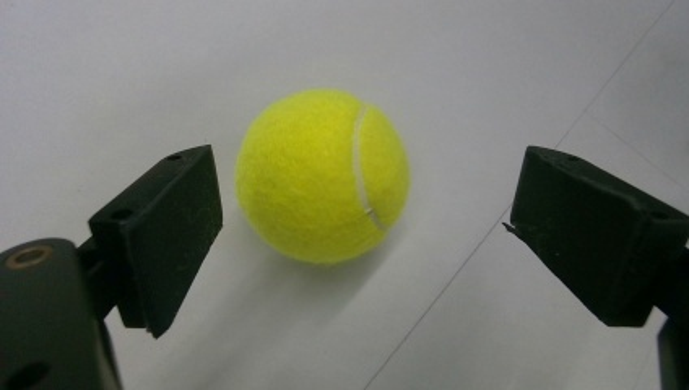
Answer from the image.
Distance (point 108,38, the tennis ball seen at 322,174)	16 centimeters.
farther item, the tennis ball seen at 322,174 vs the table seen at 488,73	The table.
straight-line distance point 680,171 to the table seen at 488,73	13 centimeters.
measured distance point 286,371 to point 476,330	9 centimeters.
